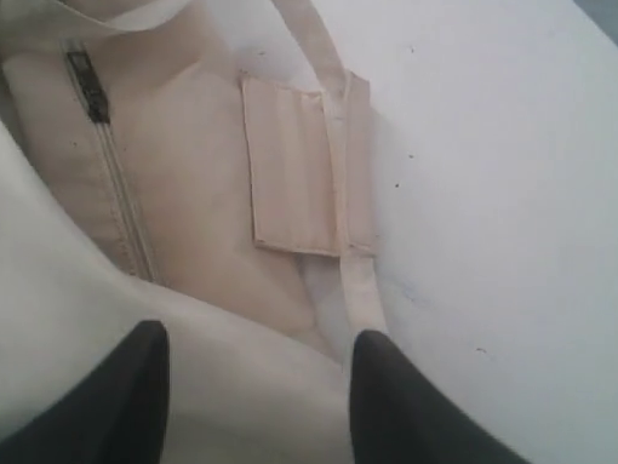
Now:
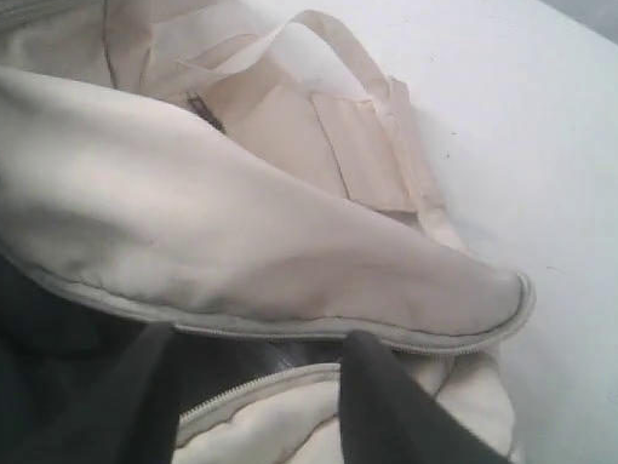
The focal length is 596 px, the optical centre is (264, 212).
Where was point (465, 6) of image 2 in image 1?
out of view
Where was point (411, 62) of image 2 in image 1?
[386, 46]
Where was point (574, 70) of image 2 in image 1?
[583, 94]
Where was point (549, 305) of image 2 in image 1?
[467, 399]
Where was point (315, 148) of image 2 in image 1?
[227, 158]
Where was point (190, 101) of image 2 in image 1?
[70, 55]
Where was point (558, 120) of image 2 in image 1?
[544, 158]
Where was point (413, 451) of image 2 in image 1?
on the gripper
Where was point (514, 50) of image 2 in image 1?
[518, 52]
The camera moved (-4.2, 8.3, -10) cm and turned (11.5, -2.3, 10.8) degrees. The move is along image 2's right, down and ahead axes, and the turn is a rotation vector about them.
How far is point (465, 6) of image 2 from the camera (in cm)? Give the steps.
Same point in image 1: out of view, so can't triangulate
Estimated depth ≈ 54.7 cm
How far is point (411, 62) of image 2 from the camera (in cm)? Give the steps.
Same point in image 1: (386, 46)
Lens distortion: small
Without the rotation = (386, 46) rotated by (-11.5, 2.3, -10.8) degrees = (385, 147)
Parallax in y = 147 - 62 = 85 px
Pixels from centre = 147 - 212 = -65 px
Depth = (focal length × move down - pixels from centre × move ahead) / parallax = (596 × 8.3 - (-65) × (-10)) / 85 = (4946.8 - 650) / 85 = 4296.8 / 85 = 50.6 cm
